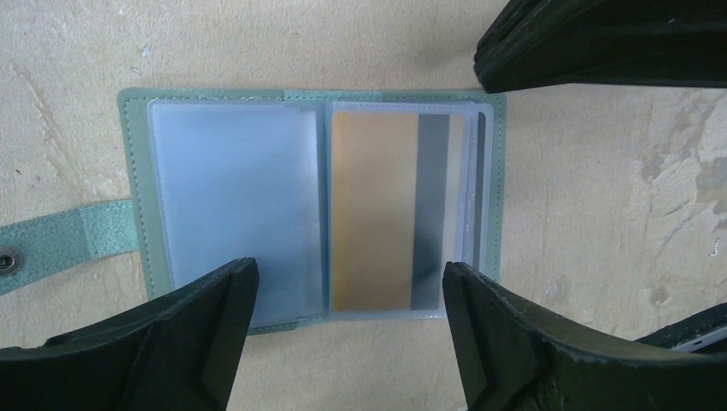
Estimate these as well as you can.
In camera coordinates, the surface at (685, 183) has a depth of 0.21 m.
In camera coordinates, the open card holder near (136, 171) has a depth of 0.14 m.
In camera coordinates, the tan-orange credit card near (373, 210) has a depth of 0.16 m.
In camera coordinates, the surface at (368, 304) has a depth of 0.16 m.
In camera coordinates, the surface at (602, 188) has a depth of 0.20 m.
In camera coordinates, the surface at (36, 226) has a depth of 0.13 m.
